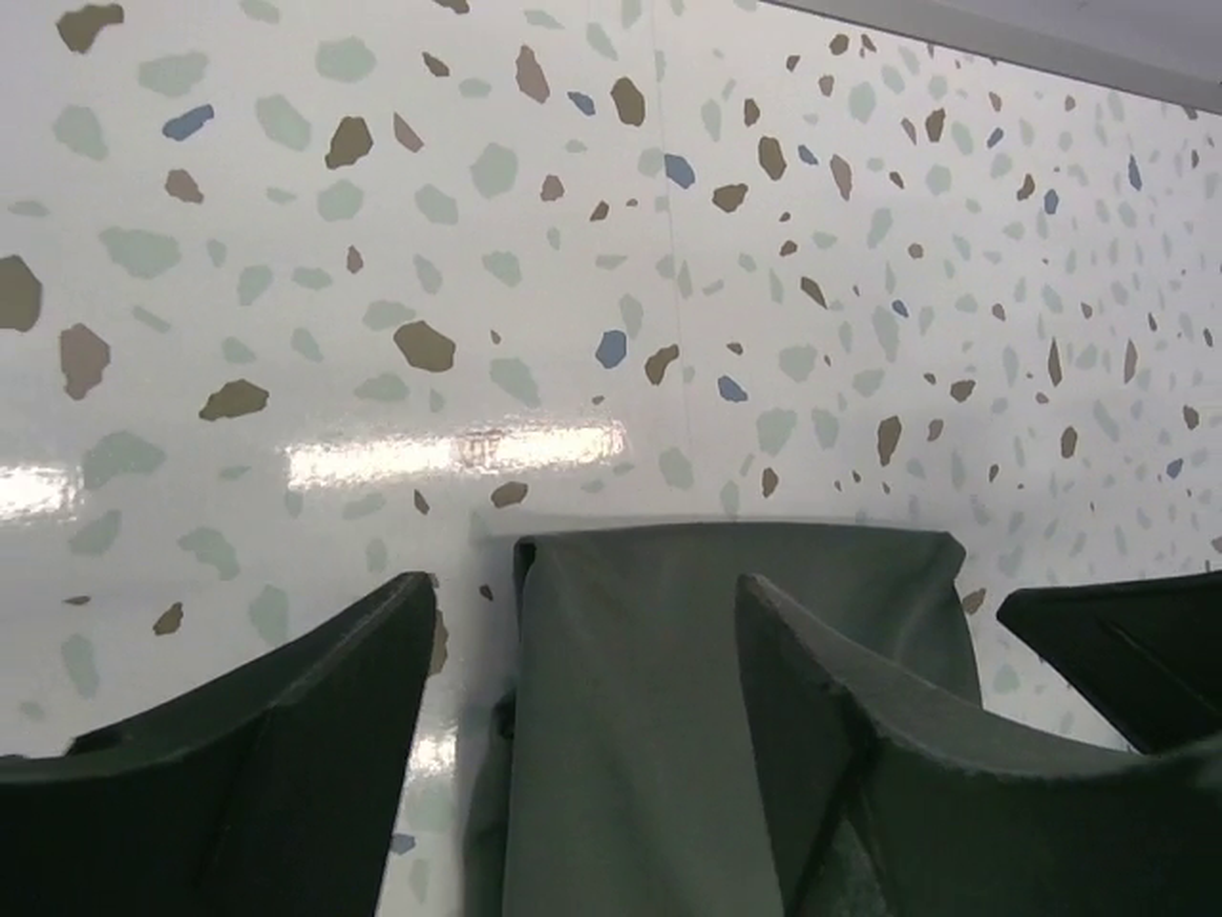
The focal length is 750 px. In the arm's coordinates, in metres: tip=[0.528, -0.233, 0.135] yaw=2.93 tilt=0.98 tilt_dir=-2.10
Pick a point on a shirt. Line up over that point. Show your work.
Shirt: pixel (650, 726)
Going straight down, the gripper lands at: (444, 556)
Gap right in the image ≈ 0.081 m
Gap up in the image ≈ -0.067 m
Image right, in the arm's axes = (cos(yaw), sin(yaw)) = (cos(2.93), sin(2.93)) = (-0.978, 0.210)
Image up, in the arm's axes = (-sin(yaw), cos(yaw)) = (-0.210, -0.978)
Move = gap right × image right + gap up × image up = 0.081 × (-0.978, 0.210) + (-0.067) × (-0.210, -0.978) = (-0.065, 0.083) m
Goal = tip + move = (0.528, -0.233) + (-0.065, 0.083) = (0.463, -0.150) m
Length of the move = √((-0.065)² + 0.083²) = 0.105 m
Lined up already (within 0.02 m)? 0.105 ≥ 0.02, so no
